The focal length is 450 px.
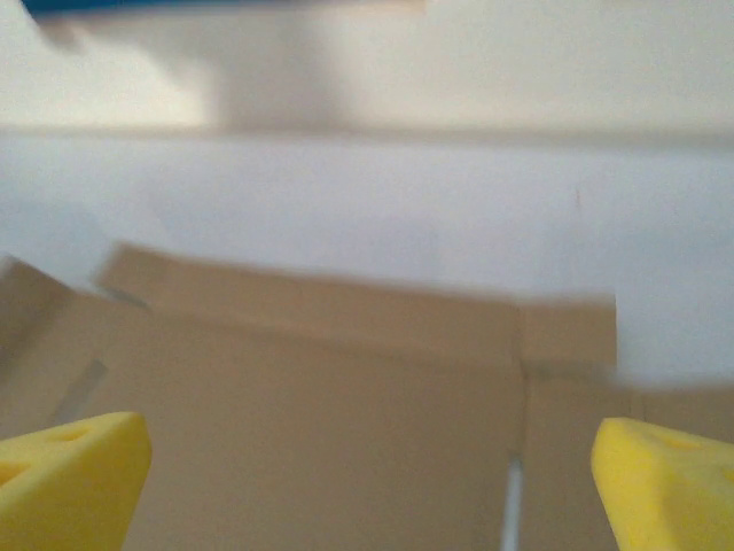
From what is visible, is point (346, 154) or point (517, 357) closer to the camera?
point (517, 357)

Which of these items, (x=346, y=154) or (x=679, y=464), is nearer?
(x=679, y=464)

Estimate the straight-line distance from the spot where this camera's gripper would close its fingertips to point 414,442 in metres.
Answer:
0.165

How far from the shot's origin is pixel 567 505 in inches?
8.44

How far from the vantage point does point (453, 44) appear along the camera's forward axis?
1.280 ft

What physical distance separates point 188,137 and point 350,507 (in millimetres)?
444

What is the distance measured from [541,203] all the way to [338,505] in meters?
0.265

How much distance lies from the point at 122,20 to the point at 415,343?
434 mm

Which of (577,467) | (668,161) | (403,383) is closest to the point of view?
(577,467)

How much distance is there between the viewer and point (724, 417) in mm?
229

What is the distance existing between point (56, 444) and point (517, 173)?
1.238ft

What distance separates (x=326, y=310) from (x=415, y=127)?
0.782ft

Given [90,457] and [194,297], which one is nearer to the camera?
[90,457]

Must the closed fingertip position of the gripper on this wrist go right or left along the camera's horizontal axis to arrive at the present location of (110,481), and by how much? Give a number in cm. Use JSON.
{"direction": "left", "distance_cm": 4.8}

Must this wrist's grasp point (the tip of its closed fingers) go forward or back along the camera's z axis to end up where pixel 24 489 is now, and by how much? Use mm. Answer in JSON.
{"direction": "back", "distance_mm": 31}

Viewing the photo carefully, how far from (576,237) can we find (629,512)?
0.907 ft

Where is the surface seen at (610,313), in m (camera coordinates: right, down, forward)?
(0.154, 0.024, 0.280)

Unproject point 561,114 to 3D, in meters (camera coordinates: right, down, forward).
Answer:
(0.182, -0.149, 0.414)

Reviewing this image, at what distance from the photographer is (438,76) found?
41.4cm

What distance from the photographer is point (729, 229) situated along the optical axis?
31.1cm

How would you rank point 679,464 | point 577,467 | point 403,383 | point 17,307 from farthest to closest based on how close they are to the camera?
1. point 17,307
2. point 403,383
3. point 577,467
4. point 679,464

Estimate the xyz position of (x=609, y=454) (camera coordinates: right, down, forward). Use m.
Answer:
(0.049, 0.035, 0.089)

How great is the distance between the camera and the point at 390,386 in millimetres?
270

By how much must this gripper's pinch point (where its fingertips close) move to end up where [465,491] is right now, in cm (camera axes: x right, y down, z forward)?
(4.9, 7.5, 13.2)

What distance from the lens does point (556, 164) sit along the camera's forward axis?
1.262ft

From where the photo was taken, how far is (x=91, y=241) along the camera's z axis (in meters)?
0.411

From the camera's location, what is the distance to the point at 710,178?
1.136ft
